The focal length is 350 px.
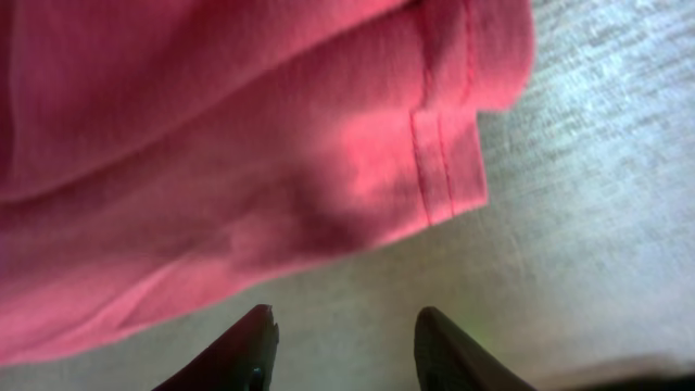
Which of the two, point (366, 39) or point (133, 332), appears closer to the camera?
point (366, 39)

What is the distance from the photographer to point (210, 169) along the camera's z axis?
9.1 centimetres

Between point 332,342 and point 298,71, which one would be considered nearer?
point 298,71

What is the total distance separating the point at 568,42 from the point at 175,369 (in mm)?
198

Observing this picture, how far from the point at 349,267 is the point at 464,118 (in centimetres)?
6.3

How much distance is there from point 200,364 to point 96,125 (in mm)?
58

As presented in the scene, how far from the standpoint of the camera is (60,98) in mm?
76

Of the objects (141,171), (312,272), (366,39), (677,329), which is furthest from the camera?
(677,329)

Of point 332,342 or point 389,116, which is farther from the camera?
point 332,342

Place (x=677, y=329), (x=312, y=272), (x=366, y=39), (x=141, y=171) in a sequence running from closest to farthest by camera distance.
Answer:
(x=366, y=39)
(x=141, y=171)
(x=312, y=272)
(x=677, y=329)

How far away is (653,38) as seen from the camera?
3.00 inches

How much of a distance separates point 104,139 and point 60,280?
65 mm

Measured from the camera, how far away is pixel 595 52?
78mm

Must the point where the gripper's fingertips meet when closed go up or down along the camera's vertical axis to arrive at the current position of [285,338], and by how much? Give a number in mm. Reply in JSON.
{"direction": "down", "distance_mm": 26}

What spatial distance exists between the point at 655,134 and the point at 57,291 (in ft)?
0.608

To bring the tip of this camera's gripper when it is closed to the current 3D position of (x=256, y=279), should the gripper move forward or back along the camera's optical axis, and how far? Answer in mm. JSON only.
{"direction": "forward", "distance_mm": 28}

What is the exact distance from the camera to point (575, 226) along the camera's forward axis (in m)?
0.110

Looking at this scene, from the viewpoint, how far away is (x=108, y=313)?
5.05 inches

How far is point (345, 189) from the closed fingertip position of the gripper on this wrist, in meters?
0.036

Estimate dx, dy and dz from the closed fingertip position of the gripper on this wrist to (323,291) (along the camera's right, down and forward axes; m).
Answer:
(-0.008, 0.001, 0.035)

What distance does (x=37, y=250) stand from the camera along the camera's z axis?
4.09 inches

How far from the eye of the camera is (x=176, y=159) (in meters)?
0.088

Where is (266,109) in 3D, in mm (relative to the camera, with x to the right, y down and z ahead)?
(-17, -19, 78)

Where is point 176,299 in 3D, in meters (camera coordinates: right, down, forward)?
(-0.061, 0.038, 0.127)

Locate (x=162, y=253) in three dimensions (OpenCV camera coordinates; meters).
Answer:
(-0.058, 0.019, 0.112)

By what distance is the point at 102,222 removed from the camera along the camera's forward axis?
0.100 metres
